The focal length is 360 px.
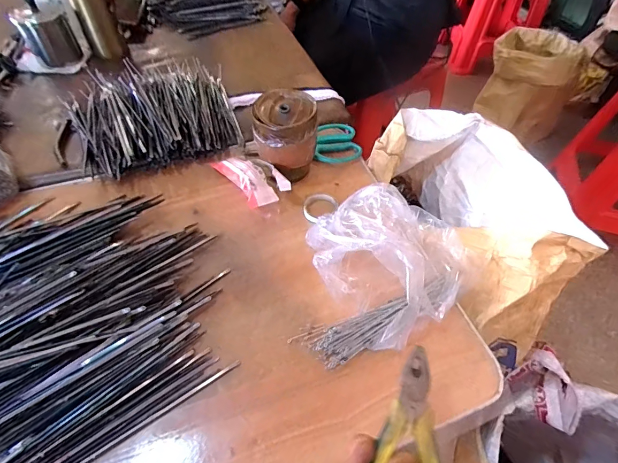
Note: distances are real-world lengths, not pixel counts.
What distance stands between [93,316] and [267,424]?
209mm

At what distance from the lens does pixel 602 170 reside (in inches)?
42.46

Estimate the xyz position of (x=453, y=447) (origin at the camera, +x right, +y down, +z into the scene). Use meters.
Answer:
(0.169, 0.252, 0.416)

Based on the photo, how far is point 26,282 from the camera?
15.41 inches

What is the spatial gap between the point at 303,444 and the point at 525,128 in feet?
5.225

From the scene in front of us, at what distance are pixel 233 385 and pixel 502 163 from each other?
0.457m

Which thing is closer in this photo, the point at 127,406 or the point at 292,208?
the point at 127,406

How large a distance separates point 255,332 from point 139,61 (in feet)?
1.951

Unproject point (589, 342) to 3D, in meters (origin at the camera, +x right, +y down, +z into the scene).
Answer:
(0.814, 0.322, 1.019)

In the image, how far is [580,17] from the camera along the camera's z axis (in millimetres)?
1953

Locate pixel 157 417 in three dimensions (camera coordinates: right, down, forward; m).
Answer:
(-0.144, 0.178, 0.356)

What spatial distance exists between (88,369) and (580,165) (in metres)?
1.571

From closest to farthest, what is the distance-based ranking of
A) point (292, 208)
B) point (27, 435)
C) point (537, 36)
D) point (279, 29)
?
point (27, 435), point (292, 208), point (279, 29), point (537, 36)

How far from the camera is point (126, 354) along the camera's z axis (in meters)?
0.377

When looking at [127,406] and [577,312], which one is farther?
[577,312]

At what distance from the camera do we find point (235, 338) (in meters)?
0.401

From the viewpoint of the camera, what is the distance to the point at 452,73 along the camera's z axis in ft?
6.340

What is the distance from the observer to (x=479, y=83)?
1.923 meters

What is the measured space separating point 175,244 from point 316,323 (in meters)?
0.201

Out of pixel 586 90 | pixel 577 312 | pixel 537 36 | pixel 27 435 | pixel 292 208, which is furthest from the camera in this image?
pixel 586 90

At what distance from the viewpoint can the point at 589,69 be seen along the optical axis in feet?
5.180

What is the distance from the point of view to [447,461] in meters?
0.403

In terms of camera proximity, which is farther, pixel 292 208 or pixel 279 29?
pixel 279 29
